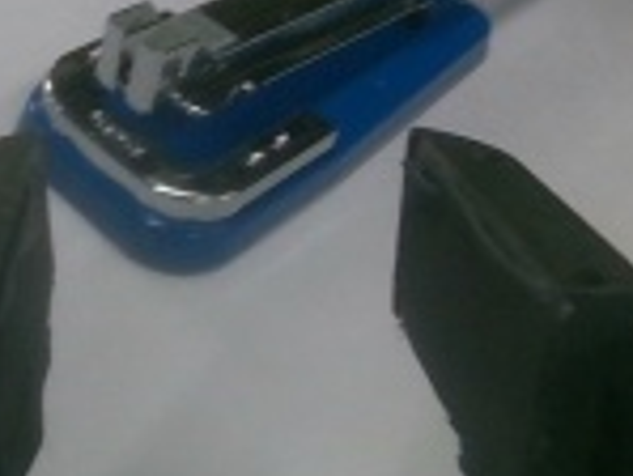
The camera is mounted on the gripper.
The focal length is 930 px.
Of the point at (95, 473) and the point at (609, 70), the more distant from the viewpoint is the point at (609, 70).
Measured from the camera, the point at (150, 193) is 18 cm away.
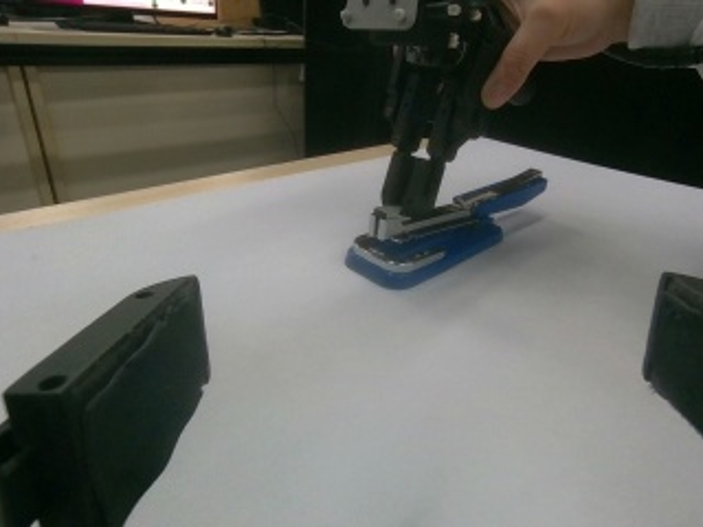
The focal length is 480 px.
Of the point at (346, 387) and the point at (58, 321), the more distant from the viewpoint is the point at (58, 321).
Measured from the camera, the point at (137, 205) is 41 cm away.
